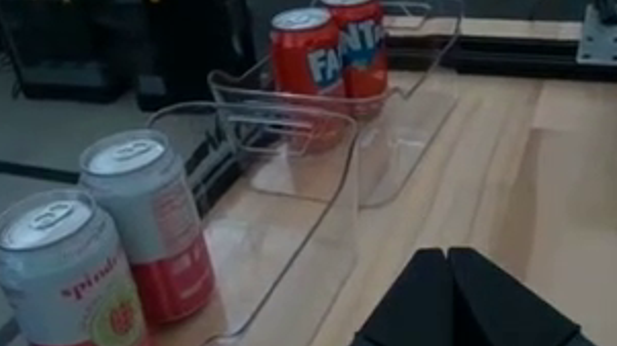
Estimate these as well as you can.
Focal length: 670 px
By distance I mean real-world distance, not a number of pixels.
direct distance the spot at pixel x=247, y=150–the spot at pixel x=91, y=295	30cm
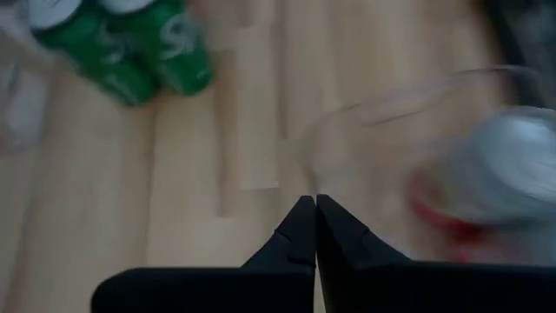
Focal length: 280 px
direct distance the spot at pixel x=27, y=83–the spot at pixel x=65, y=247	22cm
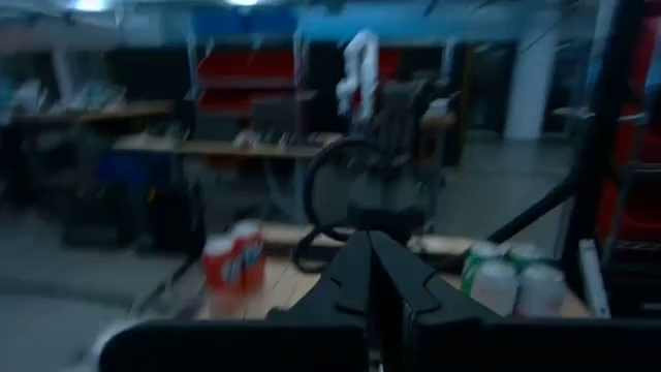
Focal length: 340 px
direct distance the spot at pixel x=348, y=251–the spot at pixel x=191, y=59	414cm
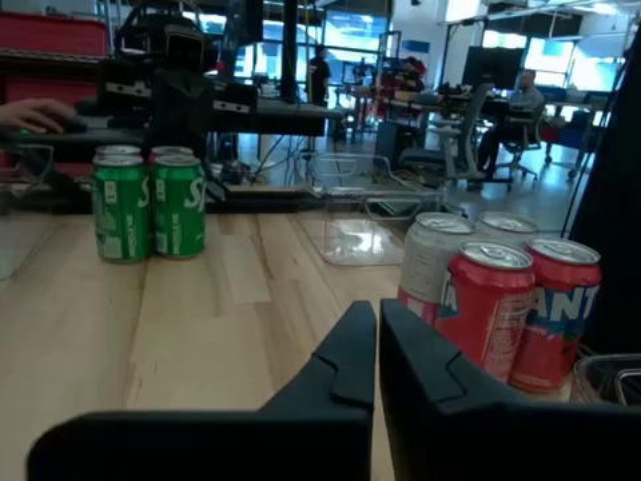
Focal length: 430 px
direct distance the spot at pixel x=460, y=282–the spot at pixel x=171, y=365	24cm
